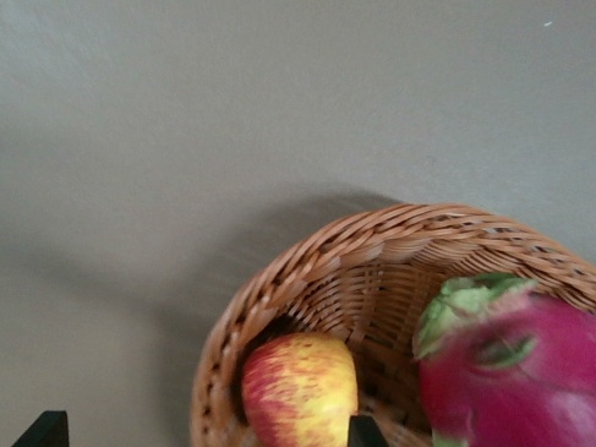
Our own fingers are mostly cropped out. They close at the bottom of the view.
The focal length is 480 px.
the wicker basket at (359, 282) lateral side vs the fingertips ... right
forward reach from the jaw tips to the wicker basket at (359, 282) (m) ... 0.14
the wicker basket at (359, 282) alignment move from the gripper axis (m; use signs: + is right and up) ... (0.08, 0.04)
